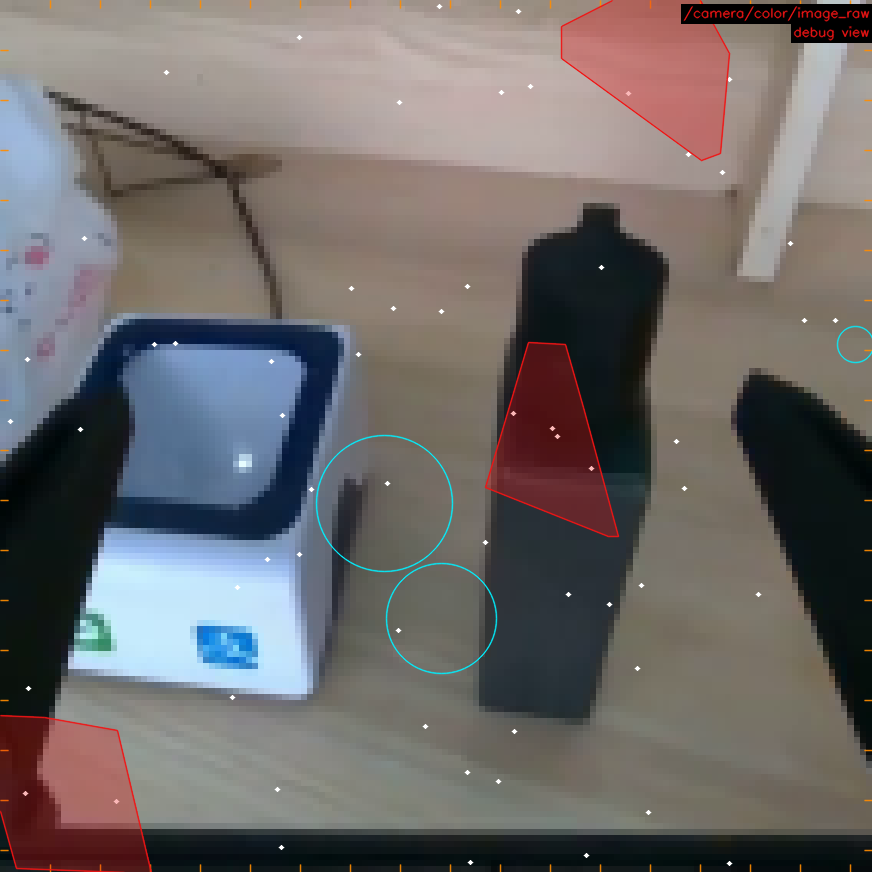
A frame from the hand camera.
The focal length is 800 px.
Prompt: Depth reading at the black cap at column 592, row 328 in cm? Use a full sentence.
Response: The depth of the black cap at column 592, row 328 is 16.9 cm.

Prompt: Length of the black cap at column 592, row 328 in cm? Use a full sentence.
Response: Taking its longest dimension, the black cap at column 592, row 328 measures about 5.4 cm.

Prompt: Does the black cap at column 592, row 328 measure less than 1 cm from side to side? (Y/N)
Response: N

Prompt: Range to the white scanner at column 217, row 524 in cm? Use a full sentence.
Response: The scene depth at the white scanner at column 217, row 524 is 23.1 cm.

